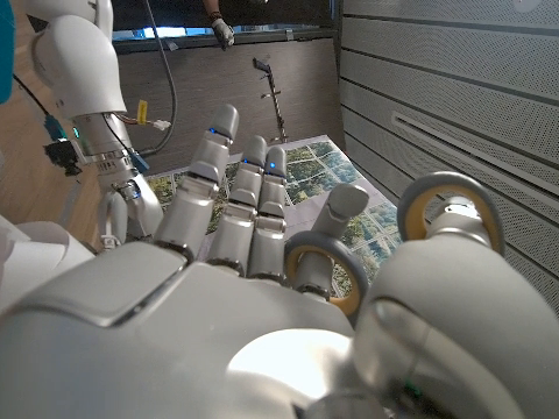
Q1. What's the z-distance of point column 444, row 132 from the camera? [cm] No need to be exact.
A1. About 135 centimeters.

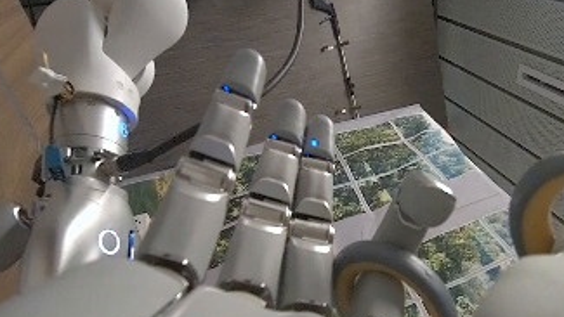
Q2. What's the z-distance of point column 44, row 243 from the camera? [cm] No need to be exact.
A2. About 33 centimeters.

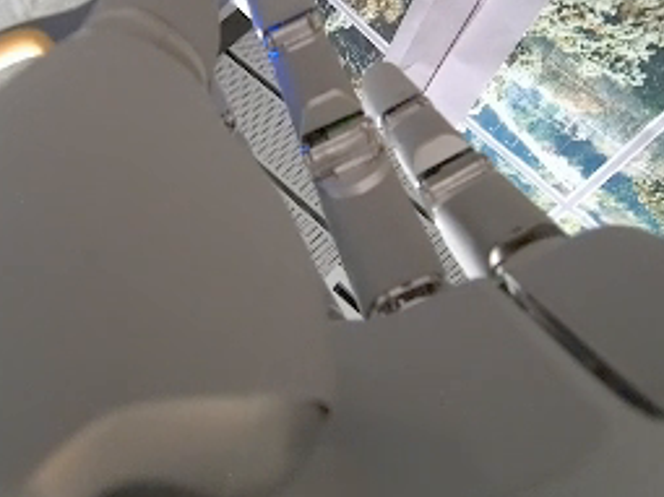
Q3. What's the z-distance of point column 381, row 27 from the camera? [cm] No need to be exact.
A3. About 59 centimeters.

